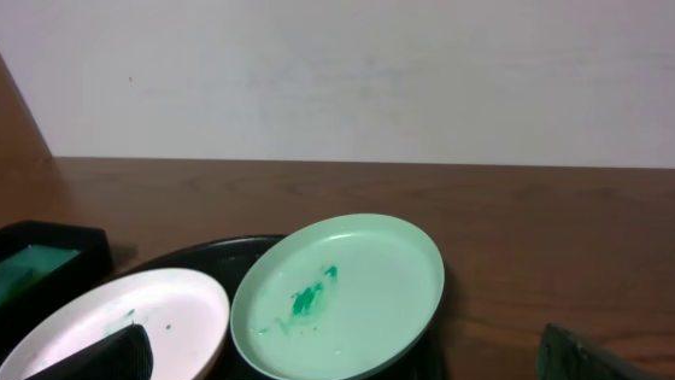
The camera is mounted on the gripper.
The lateral offset of the plate seen at (168, 299) from the gripper fingertips is 0.169m left.
The gripper's remaining advance to be level with the plate seen at (168, 299) is 0.242m.
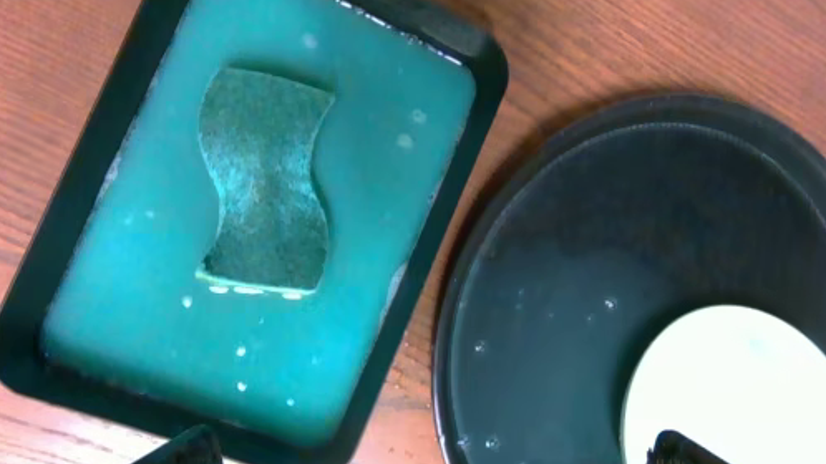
The lateral offset of the green sponge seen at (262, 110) from the gripper fingertips is 0.091m left.
The gripper's remaining advance to be level with the green sponge is 0.223m.
